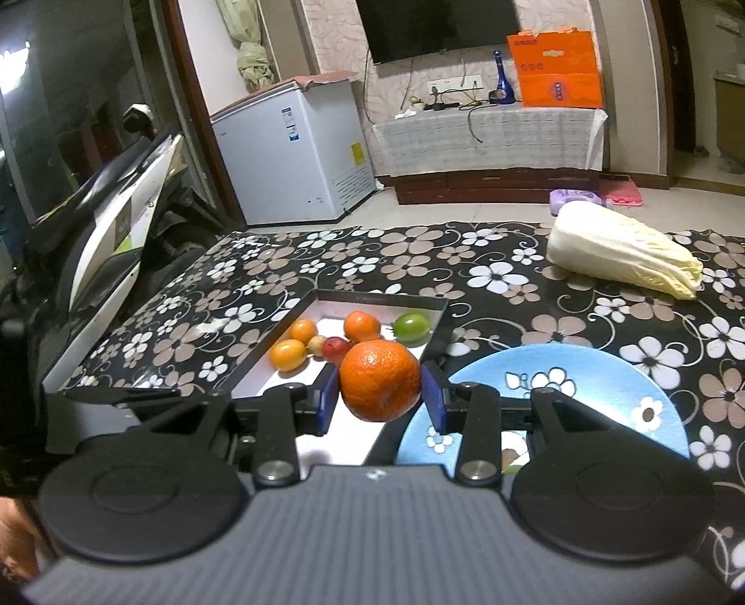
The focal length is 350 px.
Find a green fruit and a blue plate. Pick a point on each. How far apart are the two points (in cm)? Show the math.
Green fruit: at (412, 326), depth ≈ 34.1 cm
Blue plate: at (599, 379), depth ≈ 23.1 cm
Offset across the image ≈ 14.8 cm
Depth offset = 34.1 - 23.1 = 11.0 cm
Total distance = √(offset across the image² + depth offset²) = √(14.8² + 11.0²) = 18.4 cm
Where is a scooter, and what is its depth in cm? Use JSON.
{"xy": [135, 225], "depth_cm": 99.2}
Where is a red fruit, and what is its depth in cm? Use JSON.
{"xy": [335, 347], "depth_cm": 33.4}
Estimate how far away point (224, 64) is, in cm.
195.6
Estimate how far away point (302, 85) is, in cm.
157.6
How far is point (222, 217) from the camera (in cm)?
149.1
